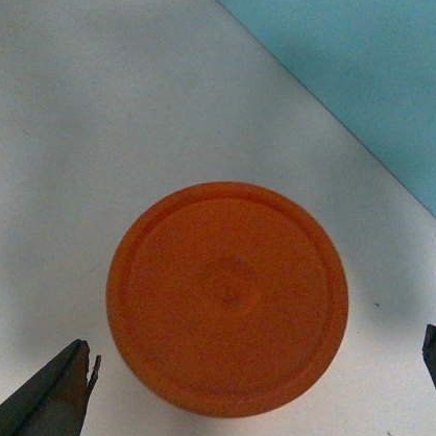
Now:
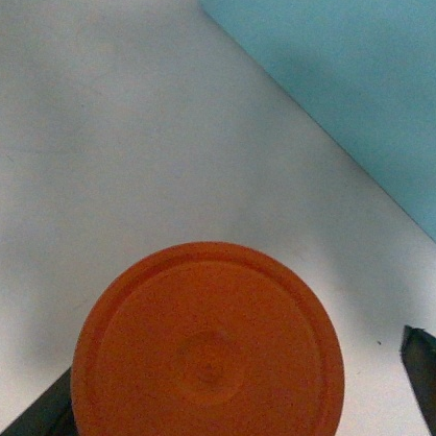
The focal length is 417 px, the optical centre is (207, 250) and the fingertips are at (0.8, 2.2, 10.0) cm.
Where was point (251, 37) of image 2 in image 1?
[260, 24]
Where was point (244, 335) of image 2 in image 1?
[261, 260]
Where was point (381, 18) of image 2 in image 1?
[380, 15]
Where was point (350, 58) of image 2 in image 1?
[352, 47]
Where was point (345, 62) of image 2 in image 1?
[347, 50]
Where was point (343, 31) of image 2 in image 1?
[345, 26]
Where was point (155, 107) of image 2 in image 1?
[165, 85]
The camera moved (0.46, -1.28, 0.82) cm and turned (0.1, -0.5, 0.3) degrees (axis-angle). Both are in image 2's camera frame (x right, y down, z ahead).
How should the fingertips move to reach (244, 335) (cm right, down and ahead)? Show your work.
Same point in image 1: (261, 260)
Lens distortion: small
Without the rotation = (261, 260) rotated by (-0.1, 0.5, -0.3) degrees = (265, 260)
Shift in y = 260 − 335 = -75 px
Pixels from centre = 260 − 250 = 10 px
Depth = (focal length × move down − pixels from centre × move ahead) ÷ shift = (417 × (-1.28) − 10 × 0.82) ÷ (-75) = (-533.76 − 8.2) ÷ (-75) = -541.96 ÷ (-75) = 7.2 cm
Right of the camera = (x − centre x) × depth ÷ focal length = (244 − 207) × 7.2 ÷ 417 = 0.6 cm
Down from the camera = (y − centre y) × depth ÷ focal length = (335 − 250) × 7.2 ÷ 417 = 1.5 cm
Offset = (right, down, depth) − fingertips = (0.6, 1.5, 7.2) − (0.8, 2.2, 10.0) = (-0.2, -0.7, -2.8) cm
Is that point where the fingertips would close? no
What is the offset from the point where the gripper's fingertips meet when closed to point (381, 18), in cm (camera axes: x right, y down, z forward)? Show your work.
Same point in image 1: (380, 15)
Lens distortion: small
Without the rotation = (380, 15) rotated by (-0.1, 0.5, -0.3) degrees = (383, 14)
Shift in y = 14 − 18 = -4 px, too small to triangulate
Estimated depth ≈ 12.1 cm
Right of the camera = (x − centre x) × depth ÷ focal length = (381 − 207) × 12.1 ÷ 417 = 5.0 cm
Down from the camera = (y − centre y) × depth ÷ focal length = (18 − 250) × 12.1 ÷ 417 = -6.7 cm
Offset = (right, down, depth) − fingertips = (5.0, -6.7, 12.1) − (0.8, 2.2, 10.0) = (4.2, -8.9, 2.1) cm
Is that point where the fingertips would close? no
